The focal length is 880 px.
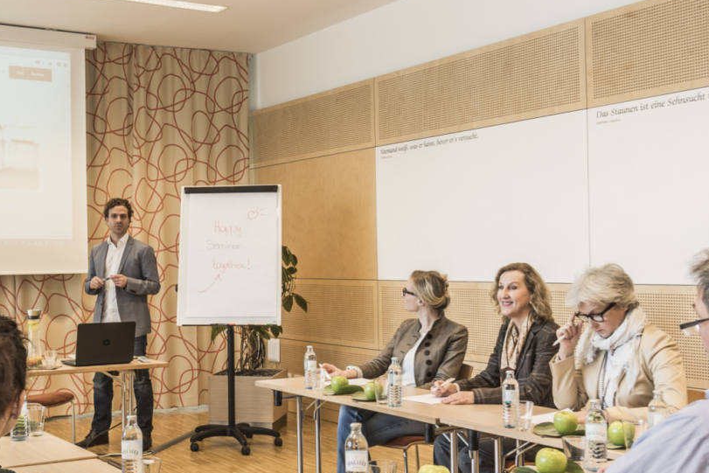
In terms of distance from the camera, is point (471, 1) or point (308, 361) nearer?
point (308, 361)

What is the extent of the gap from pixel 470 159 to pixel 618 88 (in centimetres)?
113

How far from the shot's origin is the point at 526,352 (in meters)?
4.35

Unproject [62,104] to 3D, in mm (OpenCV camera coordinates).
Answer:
(-2346, -1068, 6858)

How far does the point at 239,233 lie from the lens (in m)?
6.41

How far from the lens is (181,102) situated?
7.83 meters

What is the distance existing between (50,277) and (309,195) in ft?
7.50

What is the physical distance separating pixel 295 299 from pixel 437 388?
334cm

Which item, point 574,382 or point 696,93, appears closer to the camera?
point 574,382

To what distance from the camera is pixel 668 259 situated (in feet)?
16.2

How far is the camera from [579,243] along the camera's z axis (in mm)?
5367

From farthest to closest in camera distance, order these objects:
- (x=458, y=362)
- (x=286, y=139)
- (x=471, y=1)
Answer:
(x=286, y=139) → (x=471, y=1) → (x=458, y=362)

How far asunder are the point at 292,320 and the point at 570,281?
2985mm

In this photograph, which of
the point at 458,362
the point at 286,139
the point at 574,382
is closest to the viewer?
the point at 574,382

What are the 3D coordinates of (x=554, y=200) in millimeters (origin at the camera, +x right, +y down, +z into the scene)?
(1165, -210, 5504)

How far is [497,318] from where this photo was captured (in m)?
5.75

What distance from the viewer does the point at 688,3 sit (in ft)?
16.1

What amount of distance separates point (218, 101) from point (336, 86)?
138 centimetres

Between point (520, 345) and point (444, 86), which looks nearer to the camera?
point (520, 345)

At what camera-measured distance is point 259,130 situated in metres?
8.18

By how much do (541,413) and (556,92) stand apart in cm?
239

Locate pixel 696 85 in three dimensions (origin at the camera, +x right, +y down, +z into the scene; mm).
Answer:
(1720, -772, 4872)

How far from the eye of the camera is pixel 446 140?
6.22 meters
